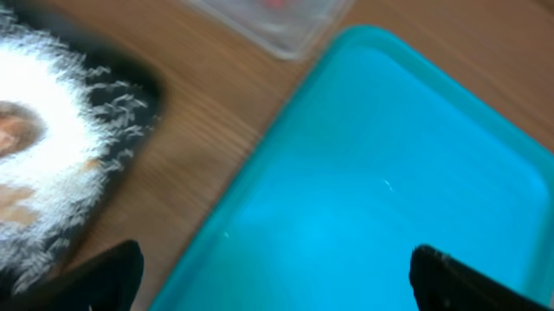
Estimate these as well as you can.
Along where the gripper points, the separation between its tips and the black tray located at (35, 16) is 7.0 in.
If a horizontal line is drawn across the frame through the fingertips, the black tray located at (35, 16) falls above it.
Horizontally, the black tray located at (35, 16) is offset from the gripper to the left.
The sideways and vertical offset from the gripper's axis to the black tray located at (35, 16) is 7.6 in to the left and 2.9 in up.
